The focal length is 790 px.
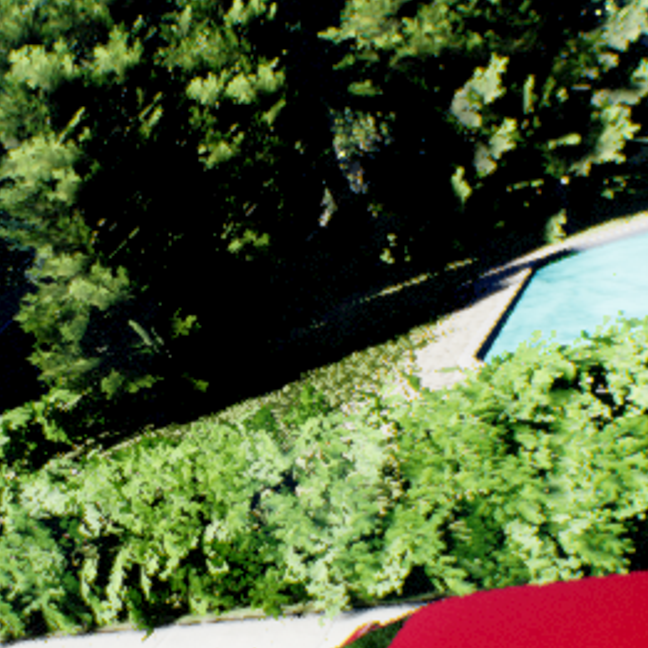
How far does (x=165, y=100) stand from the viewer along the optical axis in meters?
24.0

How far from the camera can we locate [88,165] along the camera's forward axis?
20.0m

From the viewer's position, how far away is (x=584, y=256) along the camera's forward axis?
32946 millimetres

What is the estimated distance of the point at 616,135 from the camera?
34.4 m

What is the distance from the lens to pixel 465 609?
10.3 feet

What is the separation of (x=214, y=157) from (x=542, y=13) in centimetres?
1726

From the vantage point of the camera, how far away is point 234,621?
23.7ft

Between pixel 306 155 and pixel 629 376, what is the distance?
29.8 metres

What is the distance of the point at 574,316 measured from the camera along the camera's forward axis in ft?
99.2

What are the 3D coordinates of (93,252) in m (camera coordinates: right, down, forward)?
(-5.79, -1.75, 19.23)

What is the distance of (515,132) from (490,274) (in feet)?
19.9

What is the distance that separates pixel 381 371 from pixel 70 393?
7696 millimetres

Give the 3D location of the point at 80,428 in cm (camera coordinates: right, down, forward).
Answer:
(-671, 287, 2079)

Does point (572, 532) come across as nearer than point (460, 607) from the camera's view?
No

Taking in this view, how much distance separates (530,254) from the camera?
3544cm

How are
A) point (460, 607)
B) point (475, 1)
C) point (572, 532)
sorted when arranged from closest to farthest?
point (460, 607)
point (572, 532)
point (475, 1)

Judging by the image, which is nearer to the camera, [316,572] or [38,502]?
[316,572]

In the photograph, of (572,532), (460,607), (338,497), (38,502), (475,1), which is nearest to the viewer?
(460,607)

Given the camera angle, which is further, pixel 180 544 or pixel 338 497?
pixel 180 544

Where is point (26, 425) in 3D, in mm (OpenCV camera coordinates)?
(-7600, 2584, 19063)

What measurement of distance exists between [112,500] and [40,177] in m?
13.8

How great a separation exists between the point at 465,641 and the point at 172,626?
5.37 m

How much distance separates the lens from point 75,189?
1938 centimetres
